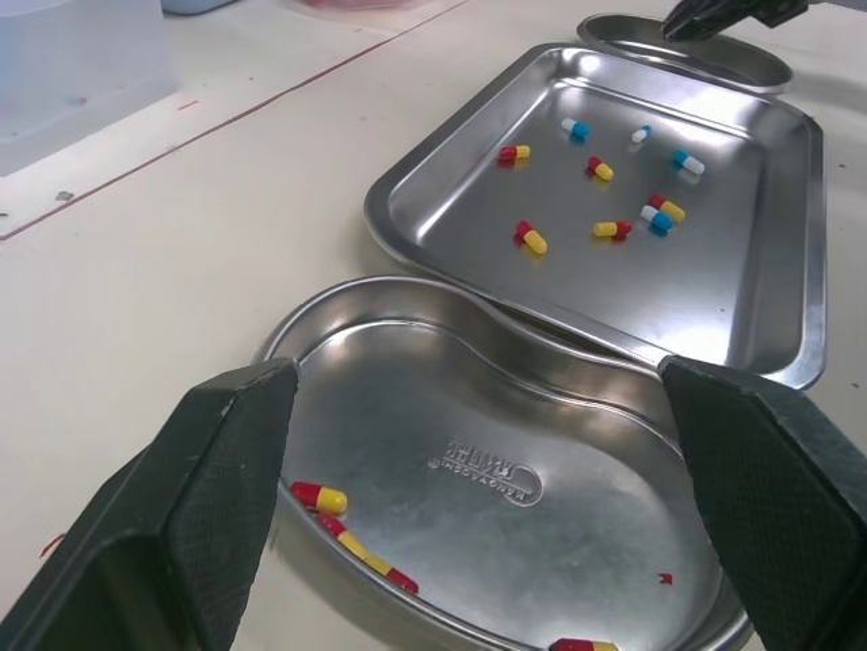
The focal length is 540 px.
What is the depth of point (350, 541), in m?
0.160
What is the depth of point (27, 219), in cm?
24.9
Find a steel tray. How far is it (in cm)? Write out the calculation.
Position in the image: (726, 290)
Opposite edges: (414, 149), (824, 263)
Size in pixels = sqrt((824 - 414)**2 + (263 - 149)**2) = 426 px
Real size ~ 20.7 cm
Depth = focal length * real size / size in pixels = 540 * 20.7 / 426 = 26.2 cm
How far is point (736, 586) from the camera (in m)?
0.076
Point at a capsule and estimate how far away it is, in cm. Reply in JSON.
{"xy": [524, 231], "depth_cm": 27.5}
